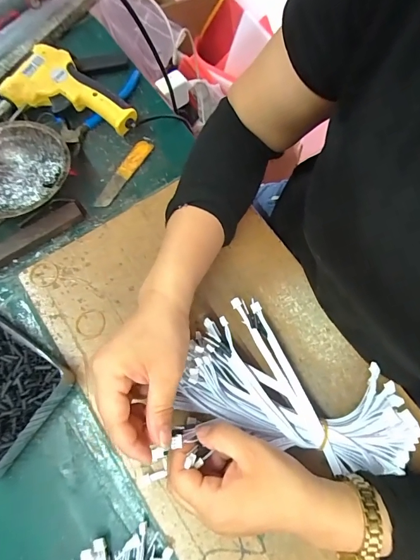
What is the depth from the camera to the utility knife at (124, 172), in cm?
42.3
